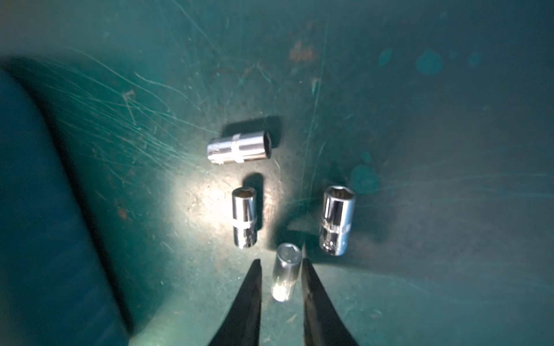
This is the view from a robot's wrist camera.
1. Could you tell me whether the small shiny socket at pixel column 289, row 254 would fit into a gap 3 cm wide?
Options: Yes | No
Yes
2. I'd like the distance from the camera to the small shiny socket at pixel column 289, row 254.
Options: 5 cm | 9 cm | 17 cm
9 cm
